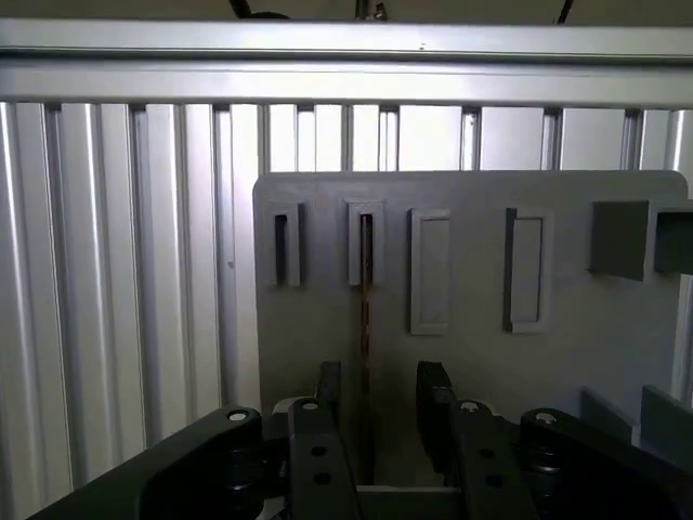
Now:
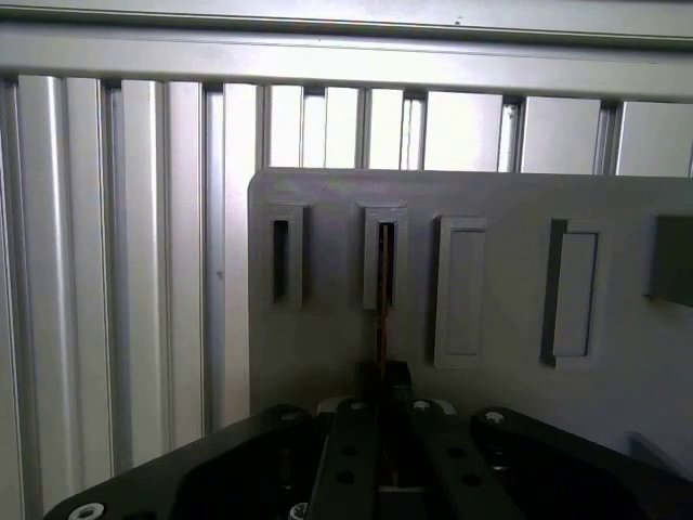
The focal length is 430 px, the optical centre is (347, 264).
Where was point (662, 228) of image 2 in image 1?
[598, 212]
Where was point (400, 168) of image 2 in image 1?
[378, 169]
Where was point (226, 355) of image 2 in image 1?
[238, 332]
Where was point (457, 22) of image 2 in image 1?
[421, 47]
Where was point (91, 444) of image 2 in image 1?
[126, 411]
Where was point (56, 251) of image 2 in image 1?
[94, 249]
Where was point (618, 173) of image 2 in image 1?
[562, 168]
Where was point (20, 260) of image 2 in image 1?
[63, 257]
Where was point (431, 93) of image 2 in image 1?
[402, 107]
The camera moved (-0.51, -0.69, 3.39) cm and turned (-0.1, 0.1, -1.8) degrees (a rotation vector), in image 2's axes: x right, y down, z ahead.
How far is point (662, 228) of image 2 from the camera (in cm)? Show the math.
Match in image 1: (598, 212)
Lens distortion: small
Without the rotation = (598, 212) rotated by (0.1, -0.1, 1.8) degrees = (599, 219)
Parallax in x = 599 − 662 = -63 px
Pixels from centre = 599 − 347 = 252 px
Depth = (focal length × move right − pixels from centre × move ahead) ÷ parallax = (430 × (-0.51) − 252 × 3.39) ÷ (-63) = (-219.3 − 854.28) ÷ (-63) = -1073.58 ÷ (-63) = 17.0 cm
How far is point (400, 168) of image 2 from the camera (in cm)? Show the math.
Match in image 1: (378, 169)
Lens distortion: small
Without the rotation = (378, 169) rotated by (0.1, -0.1, 1.8) degrees = (380, 169)
Parallax in x = 380 − 400 = -20 px
Pixels from centre = 380 − 347 = 33 px
Depth = (focal length × move right − pixels from centre × move ahead) ÷ parallax = (430 × (-0.51) − 33 × 3.39) ÷ (-20) = (-219.3 − 111.87) ÷ (-20) = -331.17 ÷ (-20) = 16.6 cm
